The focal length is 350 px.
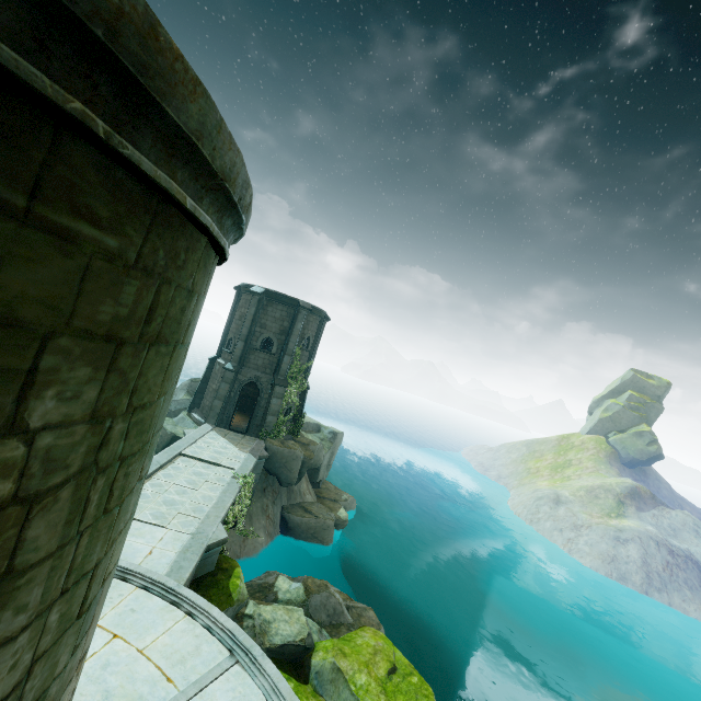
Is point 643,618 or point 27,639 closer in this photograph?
point 27,639

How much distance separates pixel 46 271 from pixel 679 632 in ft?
148

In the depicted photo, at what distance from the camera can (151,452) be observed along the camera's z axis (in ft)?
9.41

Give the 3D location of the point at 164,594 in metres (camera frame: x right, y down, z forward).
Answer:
(-4.57, 6.00, 8.63)

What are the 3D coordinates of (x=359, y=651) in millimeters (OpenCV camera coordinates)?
(304, 9825, 11453)

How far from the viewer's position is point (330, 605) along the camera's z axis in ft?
48.8

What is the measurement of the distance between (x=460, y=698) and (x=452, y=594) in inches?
430

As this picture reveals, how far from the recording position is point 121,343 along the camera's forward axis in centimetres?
183

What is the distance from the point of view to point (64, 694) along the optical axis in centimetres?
258

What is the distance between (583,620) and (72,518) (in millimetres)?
40689

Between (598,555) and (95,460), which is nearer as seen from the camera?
(95,460)

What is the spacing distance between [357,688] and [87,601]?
1146 centimetres

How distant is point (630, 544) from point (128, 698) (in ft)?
145

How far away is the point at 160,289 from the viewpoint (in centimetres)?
204

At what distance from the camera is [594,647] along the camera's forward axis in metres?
27.7

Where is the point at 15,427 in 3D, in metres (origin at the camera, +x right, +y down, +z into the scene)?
(-1.37, 0.32, 1.44)

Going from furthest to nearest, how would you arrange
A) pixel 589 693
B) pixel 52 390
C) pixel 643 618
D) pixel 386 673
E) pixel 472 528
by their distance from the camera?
pixel 472 528 → pixel 643 618 → pixel 589 693 → pixel 386 673 → pixel 52 390

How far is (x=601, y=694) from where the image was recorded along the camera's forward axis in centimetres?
2486

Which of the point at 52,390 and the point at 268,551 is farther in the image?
the point at 268,551

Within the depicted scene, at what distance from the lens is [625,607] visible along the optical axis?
30359 millimetres

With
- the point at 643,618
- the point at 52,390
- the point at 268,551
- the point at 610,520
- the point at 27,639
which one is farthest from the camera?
the point at 610,520

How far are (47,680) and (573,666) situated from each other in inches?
1478

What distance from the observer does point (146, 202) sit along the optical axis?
5.65 feet
